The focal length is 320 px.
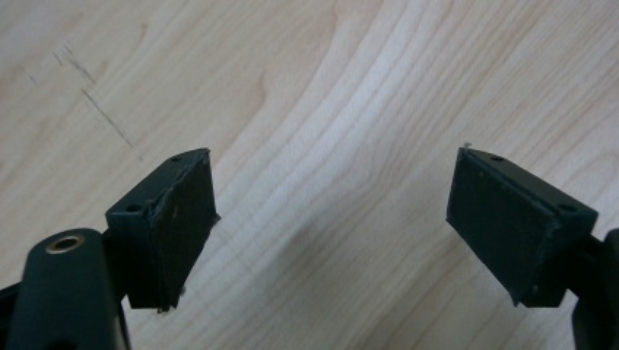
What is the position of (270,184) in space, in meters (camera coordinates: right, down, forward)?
(-0.017, 0.004, 0.141)

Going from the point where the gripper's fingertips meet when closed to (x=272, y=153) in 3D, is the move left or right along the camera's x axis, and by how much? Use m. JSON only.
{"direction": "left", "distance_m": 0.027}

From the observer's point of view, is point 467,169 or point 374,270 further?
point 374,270

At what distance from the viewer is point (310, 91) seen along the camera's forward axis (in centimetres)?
15.2

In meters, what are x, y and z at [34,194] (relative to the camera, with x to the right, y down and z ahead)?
(-0.152, 0.011, 0.174)

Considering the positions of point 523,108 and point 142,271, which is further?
point 523,108

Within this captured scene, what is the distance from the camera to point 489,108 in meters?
0.129

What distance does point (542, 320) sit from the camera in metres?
0.102

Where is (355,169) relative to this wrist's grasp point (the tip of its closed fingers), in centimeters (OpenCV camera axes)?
(0.9, -0.4, 2.2)

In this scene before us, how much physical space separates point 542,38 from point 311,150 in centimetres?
10.9

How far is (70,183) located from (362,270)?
0.526 feet

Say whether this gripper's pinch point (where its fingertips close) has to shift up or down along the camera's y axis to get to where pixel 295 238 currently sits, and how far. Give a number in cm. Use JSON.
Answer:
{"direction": "down", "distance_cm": 2.4}

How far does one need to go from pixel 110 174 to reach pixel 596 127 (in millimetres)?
217

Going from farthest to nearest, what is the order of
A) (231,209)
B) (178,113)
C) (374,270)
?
(178,113) → (231,209) → (374,270)

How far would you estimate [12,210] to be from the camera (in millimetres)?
173

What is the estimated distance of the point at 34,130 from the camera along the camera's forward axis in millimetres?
191

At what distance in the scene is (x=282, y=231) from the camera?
5.22 inches

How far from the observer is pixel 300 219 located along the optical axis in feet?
0.435

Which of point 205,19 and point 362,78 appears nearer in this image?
point 362,78

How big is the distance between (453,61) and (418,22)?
0.091 ft

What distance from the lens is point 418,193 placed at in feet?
0.409

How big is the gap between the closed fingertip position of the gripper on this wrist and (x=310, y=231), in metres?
0.029

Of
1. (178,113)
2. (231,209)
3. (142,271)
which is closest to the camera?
(142,271)

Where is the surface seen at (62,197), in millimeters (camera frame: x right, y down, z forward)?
(-132, 12, 168)

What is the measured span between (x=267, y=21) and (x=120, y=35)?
0.335 ft

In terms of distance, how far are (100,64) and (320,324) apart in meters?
0.201

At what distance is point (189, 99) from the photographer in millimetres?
169
